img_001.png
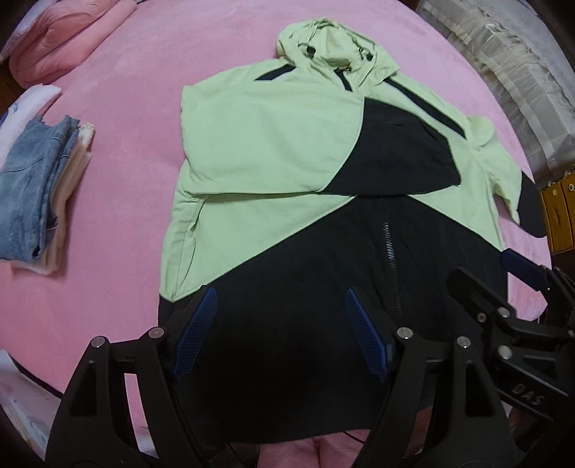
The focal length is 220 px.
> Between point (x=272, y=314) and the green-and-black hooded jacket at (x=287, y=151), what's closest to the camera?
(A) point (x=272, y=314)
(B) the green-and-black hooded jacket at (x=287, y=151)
A
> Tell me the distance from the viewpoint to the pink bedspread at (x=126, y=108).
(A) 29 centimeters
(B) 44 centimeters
A
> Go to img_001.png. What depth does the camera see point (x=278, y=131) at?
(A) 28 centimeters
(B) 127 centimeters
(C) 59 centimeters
A
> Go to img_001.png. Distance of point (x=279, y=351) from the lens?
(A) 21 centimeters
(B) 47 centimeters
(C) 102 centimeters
A
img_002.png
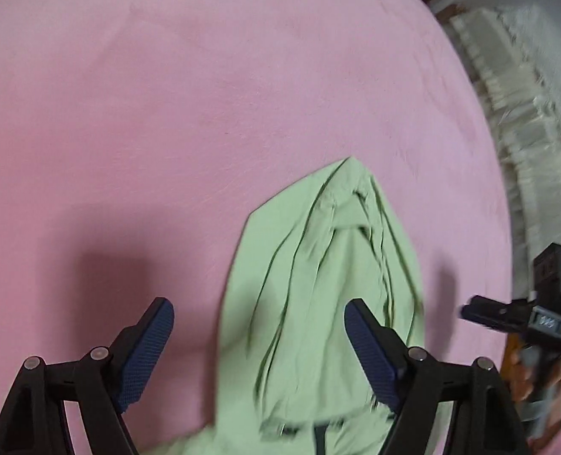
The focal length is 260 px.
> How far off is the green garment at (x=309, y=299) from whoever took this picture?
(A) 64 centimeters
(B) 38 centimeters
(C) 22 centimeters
C
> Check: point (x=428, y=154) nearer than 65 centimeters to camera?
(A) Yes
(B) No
A
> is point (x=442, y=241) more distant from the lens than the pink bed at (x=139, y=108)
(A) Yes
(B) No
A
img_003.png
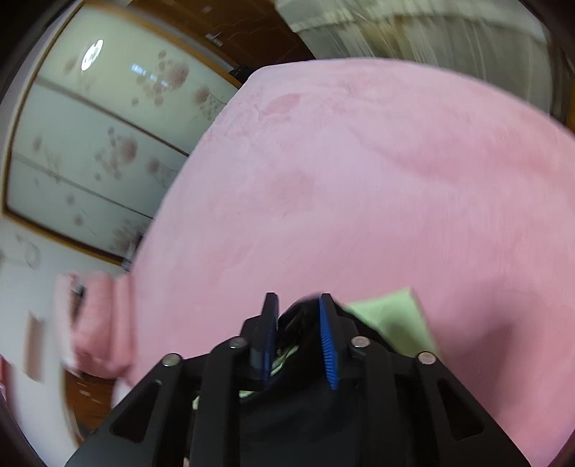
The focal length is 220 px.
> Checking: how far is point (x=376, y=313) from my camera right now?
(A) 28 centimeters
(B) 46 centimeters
A
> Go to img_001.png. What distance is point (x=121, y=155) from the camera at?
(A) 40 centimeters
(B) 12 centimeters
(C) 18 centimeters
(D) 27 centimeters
D
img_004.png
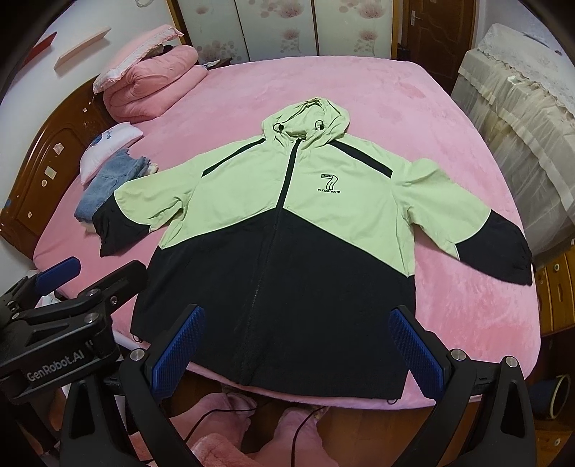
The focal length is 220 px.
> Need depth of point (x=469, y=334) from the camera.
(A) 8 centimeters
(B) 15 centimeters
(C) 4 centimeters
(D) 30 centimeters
D
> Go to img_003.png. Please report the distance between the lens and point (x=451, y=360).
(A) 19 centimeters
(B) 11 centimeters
A
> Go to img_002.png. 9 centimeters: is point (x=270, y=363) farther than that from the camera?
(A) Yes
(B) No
A
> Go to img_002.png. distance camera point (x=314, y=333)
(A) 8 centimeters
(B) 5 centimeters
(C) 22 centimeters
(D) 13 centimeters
C
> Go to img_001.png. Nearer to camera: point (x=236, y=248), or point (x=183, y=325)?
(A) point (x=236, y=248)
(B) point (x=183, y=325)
B
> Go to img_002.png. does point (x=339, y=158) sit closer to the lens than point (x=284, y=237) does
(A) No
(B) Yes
A
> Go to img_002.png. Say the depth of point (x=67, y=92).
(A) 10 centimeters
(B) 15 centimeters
B
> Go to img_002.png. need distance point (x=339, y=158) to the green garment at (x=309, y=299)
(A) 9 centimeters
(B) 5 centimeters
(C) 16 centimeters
C
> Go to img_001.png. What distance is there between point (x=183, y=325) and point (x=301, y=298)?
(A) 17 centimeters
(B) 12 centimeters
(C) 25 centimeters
A
